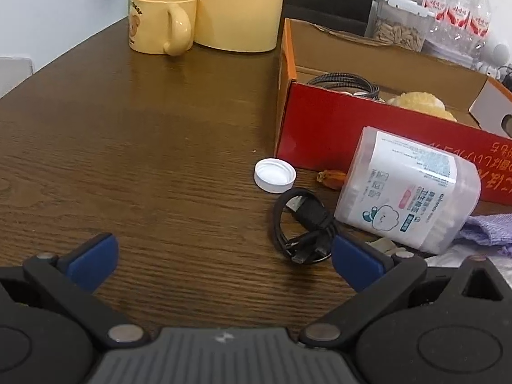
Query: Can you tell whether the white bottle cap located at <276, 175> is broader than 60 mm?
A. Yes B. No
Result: B. No
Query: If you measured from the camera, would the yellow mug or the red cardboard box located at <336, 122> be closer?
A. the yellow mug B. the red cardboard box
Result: B. the red cardboard box
